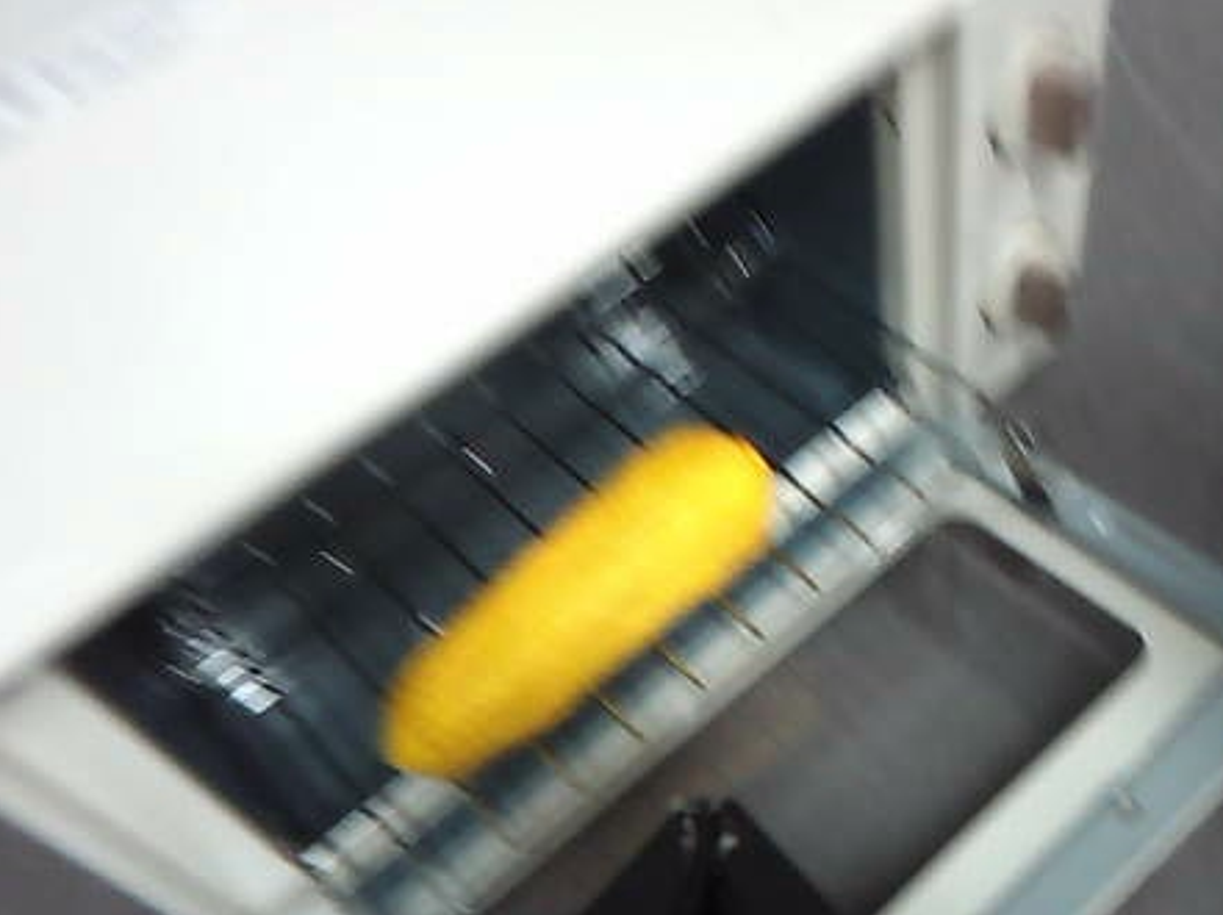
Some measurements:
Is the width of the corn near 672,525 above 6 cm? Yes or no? no
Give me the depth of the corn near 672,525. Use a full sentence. In camera coordinates, the corn near 672,525 has a depth of 36.3 cm.
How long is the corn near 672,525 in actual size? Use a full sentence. From one end to the other, the corn near 672,525 is roughly 14.3 cm.
